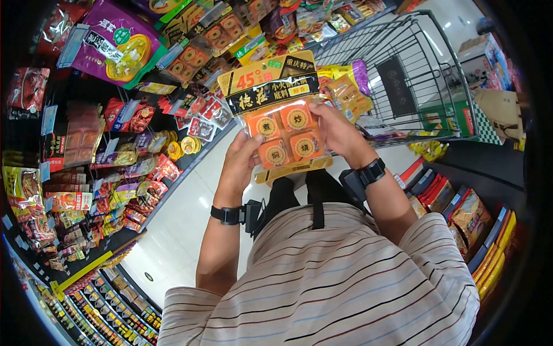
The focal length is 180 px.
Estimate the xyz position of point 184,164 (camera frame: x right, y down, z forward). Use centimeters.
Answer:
(-62.6, -5.3, 126.3)

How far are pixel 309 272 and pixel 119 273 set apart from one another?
12.604ft

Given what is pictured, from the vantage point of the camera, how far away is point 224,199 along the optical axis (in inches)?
13.54

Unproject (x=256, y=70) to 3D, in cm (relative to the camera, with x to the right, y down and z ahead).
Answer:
(-1.9, -19.2, 29.8)

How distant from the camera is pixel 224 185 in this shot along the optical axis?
13.56 inches

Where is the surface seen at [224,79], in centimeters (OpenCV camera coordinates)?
(-8.1, -18.0, 30.6)

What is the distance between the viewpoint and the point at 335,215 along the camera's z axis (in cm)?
36.0

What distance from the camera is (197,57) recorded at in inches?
19.91

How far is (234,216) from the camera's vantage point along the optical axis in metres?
0.35

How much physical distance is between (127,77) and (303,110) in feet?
1.52

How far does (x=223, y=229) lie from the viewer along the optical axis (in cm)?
34.3

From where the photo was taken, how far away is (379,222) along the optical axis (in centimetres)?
30.4

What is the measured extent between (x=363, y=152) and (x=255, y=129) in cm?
21.6

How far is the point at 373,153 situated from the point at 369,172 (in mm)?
37

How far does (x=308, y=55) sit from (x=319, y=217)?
0.32m

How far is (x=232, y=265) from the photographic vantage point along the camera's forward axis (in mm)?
348

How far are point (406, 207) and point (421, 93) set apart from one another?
56.9cm

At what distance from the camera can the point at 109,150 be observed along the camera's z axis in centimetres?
43.2
